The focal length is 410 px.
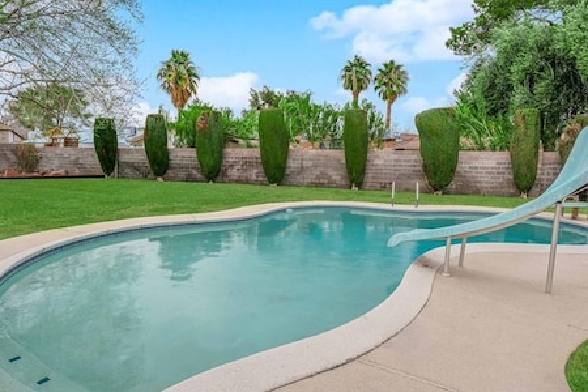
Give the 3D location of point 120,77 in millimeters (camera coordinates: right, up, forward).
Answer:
(-4846, 3326, 11412)

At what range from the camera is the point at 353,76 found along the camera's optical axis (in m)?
34.3

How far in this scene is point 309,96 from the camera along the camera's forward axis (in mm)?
19664

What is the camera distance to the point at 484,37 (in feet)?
72.1

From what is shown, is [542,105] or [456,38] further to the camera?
[456,38]

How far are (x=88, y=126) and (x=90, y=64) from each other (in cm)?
182

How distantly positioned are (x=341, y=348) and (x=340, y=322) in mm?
1615

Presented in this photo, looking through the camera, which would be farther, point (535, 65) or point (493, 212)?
point (535, 65)

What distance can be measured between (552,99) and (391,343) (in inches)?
638

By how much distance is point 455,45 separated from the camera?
23.8 metres

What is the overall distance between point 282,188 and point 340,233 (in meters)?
7.58

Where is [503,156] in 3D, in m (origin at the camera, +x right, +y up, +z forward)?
(7.23, 1.39, 14.15)

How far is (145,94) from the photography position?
11.9 metres

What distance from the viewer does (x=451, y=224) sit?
9.16 m

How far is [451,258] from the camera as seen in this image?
547 cm

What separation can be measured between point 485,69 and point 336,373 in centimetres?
1803

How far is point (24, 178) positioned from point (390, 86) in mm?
28458

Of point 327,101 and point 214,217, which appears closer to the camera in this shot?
point 214,217

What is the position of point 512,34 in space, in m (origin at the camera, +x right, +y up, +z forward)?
(8.56, 6.32, 15.84)

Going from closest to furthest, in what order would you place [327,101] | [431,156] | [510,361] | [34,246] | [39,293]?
[510,361]
[39,293]
[34,246]
[431,156]
[327,101]

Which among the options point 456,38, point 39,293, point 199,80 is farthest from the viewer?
point 199,80

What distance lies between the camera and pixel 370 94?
36660 mm

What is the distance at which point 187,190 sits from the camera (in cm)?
1501
